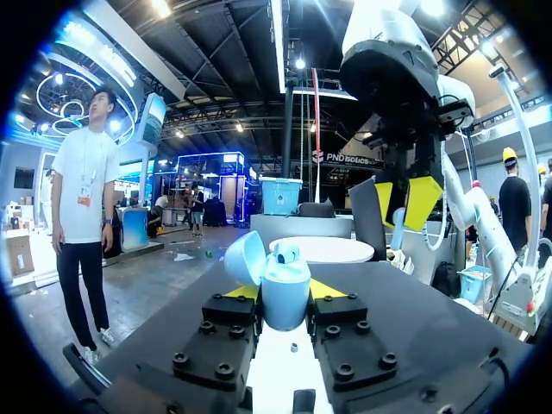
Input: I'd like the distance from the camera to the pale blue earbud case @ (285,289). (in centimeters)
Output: 8.3 centimeters
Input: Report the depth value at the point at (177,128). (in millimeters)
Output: 5653 millimeters
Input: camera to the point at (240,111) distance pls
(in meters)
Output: 5.778 meters
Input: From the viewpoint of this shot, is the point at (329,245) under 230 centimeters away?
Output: yes
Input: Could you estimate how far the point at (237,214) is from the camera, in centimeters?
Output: 520.0 centimeters
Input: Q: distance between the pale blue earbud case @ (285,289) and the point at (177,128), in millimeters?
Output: 7673 millimeters
